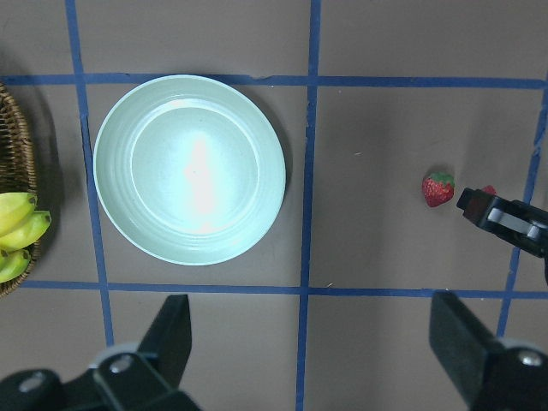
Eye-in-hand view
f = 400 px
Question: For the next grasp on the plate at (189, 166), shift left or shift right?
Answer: left

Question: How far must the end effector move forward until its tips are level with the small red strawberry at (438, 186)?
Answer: 0.260 meters

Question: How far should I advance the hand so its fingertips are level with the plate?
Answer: 0.275 meters

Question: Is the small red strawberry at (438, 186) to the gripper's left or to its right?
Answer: right

